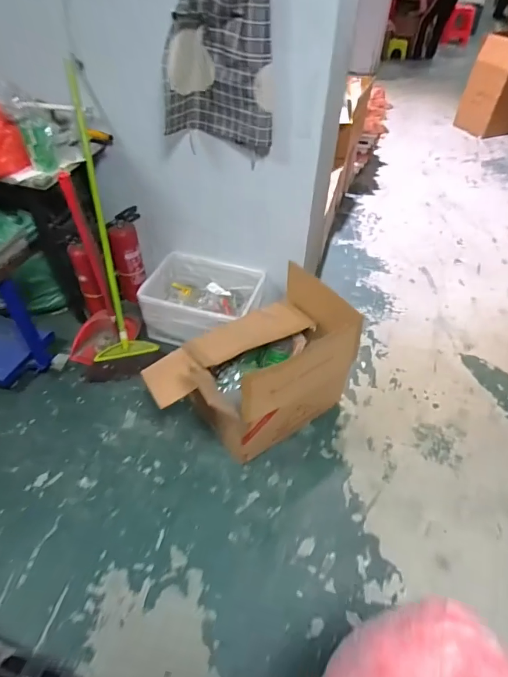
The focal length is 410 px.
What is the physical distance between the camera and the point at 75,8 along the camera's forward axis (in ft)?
4.568

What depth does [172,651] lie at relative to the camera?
107.2 cm

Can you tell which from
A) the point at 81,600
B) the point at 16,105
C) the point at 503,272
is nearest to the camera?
the point at 81,600

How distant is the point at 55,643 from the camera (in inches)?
42.27

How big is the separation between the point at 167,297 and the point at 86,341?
0.404 m

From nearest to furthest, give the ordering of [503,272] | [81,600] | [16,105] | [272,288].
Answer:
[81,600], [16,105], [272,288], [503,272]

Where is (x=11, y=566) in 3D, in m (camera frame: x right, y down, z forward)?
(-0.703, 0.660, 1.179)

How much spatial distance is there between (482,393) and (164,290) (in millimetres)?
1432

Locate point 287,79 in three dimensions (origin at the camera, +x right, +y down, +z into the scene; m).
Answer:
(0.104, -0.804, 1.263)

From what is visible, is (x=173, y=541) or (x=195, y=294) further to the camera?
(x=195, y=294)

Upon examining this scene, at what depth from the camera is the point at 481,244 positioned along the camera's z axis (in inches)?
94.36

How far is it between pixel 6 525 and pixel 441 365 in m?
1.732

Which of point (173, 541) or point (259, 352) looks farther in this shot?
point (259, 352)

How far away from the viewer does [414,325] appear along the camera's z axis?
197.9 cm

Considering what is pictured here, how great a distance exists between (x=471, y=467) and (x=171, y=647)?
112.6cm

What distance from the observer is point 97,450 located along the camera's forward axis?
146.7cm

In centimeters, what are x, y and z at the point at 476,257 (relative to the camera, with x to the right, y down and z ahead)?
(126.6, -46.0, 231.8)

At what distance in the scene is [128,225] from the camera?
1845mm

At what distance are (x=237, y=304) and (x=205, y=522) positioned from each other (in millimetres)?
980

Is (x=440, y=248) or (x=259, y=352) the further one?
(x=440, y=248)

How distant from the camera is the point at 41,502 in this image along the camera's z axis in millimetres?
1315

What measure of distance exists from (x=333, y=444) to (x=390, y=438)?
220 millimetres

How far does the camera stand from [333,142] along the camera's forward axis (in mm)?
1522
